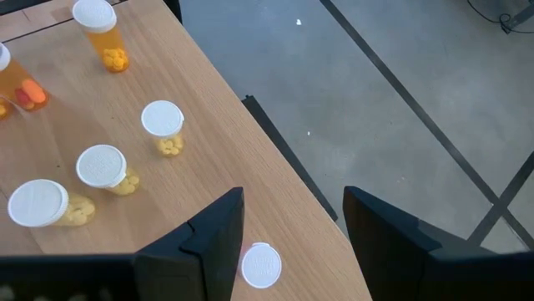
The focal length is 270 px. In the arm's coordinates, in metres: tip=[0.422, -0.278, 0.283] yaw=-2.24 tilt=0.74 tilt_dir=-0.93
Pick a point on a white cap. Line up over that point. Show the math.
White cap: pixel (260, 265)
Going straight down, the gripper lands at: (248, 225)
Error right in the image ≈ 0.000 m
Error up in the image ≈ -0.029 m
Image right, in the arm's axes = (cos(yaw), sin(yaw)) = (cos(-2.24), sin(-2.24)) = (-0.620, -0.784)
Image up, in the arm's axes = (-sin(yaw), cos(yaw)) = (0.784, -0.620)
Move = error right * image right + error up * image up = 0.000 * (-0.620, -0.784) + (-0.029) * (0.784, -0.620) = (-0.023, 0.018) m
Target = tip + move = (0.422, -0.278) + (-0.023, 0.018) = (0.399, -0.260) m
Length of the move = sqrt((-0.023)^2 + 0.018^2) = 0.029 m
Lined up to begin with (within 0.02 m)? 0.029 >= 0.02, so no
